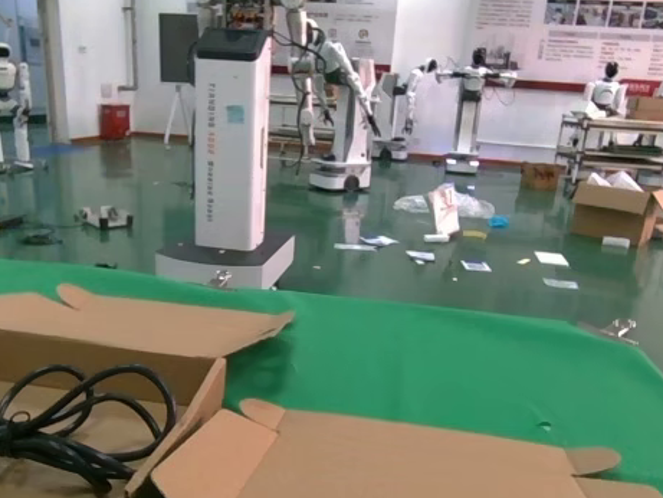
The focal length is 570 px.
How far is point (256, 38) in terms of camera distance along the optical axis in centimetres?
247.5

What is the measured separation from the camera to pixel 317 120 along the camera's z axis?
5.659 m

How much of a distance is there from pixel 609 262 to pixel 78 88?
5.931m

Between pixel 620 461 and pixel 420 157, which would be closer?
pixel 620 461

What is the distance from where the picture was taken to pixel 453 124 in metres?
6.803

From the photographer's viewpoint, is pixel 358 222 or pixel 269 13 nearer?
pixel 269 13

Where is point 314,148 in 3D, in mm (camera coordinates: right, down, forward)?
(-178, -1002, 5775)

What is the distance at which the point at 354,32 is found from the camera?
674.3 centimetres

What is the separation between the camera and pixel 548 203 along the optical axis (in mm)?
5856

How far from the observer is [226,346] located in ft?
1.723

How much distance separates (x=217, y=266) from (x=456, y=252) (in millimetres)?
2054

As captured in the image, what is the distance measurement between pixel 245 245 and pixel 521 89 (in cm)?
509.5

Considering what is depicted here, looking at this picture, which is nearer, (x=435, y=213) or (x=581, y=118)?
(x=435, y=213)

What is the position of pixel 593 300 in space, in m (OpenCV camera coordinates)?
(1.523, 0.300, 3.296)

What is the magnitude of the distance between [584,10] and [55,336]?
720.3 centimetres

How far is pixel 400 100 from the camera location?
670.2 cm

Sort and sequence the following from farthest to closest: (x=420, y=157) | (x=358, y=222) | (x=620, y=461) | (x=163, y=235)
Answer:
(x=420, y=157) > (x=358, y=222) > (x=163, y=235) > (x=620, y=461)

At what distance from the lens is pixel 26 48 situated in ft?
20.650

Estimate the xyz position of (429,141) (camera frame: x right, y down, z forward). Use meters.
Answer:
(1.166, -1.274, 6.881)

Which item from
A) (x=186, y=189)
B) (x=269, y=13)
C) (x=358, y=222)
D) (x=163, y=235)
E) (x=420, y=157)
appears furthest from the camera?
(x=420, y=157)

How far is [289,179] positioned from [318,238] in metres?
2.224

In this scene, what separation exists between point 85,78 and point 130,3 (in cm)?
118.5

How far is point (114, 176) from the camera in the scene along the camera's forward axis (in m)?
5.763
